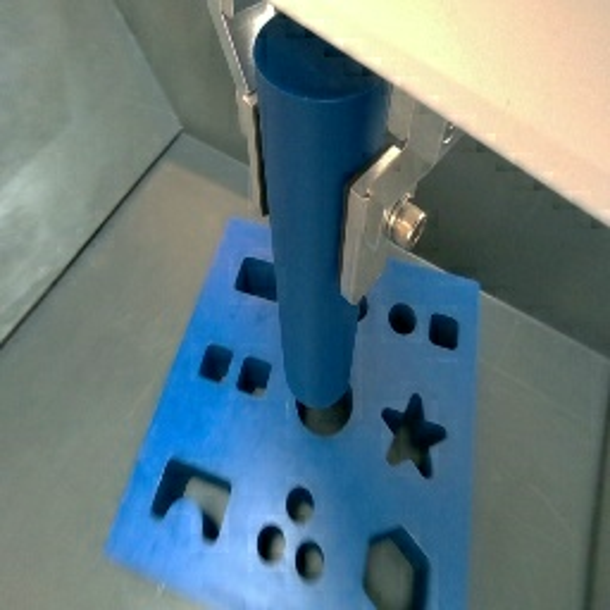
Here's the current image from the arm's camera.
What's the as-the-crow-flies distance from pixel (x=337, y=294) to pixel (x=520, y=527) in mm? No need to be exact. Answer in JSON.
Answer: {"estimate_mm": 245}
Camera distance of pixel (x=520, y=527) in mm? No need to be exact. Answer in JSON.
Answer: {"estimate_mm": 283}
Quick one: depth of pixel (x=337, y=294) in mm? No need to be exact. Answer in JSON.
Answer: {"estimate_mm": 147}
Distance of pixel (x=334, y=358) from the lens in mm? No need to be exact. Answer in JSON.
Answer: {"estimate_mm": 177}
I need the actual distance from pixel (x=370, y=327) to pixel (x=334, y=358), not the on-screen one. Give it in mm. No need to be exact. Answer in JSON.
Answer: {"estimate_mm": 131}
